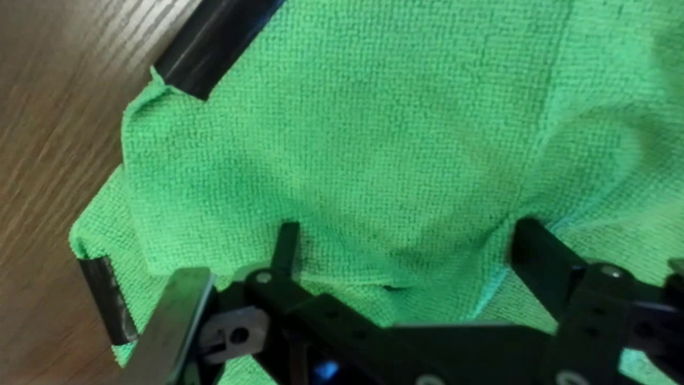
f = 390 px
the surface at 371,217 minus the surface at 296,361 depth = 6.2 centimeters.
camera range to the surface at 146,307 = 18.7 centimeters.
the surface at 278,95 to the surface at 243,266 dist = 7.2 centimeters.
the surface at 539,279 camera depth = 14.1 centimeters.
distance from camera to the surface at 650,155 = 13.9 centimeters.
the surface at 243,266 observed depth = 16.5 centimeters.
